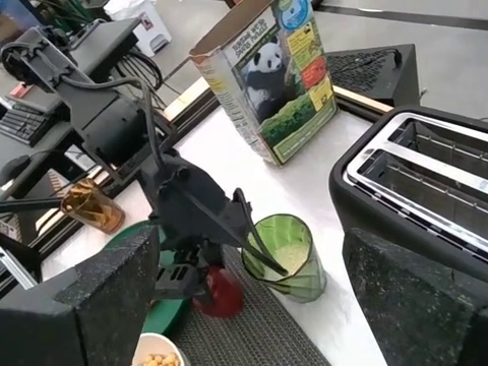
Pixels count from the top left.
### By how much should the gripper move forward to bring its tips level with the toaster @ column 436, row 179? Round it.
Looks like 0.17 meters.

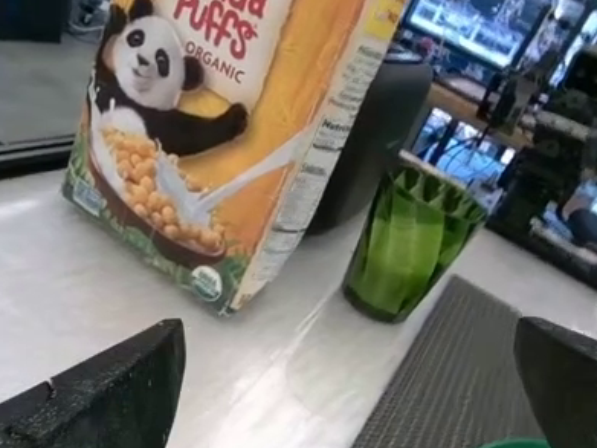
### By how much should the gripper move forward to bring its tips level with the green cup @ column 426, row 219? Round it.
Looks like 0.26 meters.

